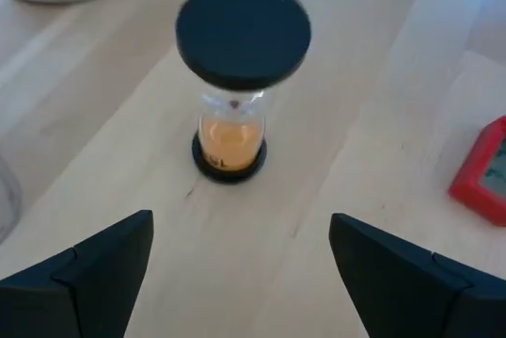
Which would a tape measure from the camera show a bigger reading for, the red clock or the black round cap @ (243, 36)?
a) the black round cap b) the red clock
b) the red clock
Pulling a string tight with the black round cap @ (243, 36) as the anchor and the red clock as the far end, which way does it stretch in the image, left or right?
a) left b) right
b) right
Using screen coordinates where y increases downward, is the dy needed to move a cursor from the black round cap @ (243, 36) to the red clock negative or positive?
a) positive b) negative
a) positive
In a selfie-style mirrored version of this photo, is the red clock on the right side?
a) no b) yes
a) no
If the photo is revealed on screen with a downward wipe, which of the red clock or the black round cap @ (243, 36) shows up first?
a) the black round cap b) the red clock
a) the black round cap
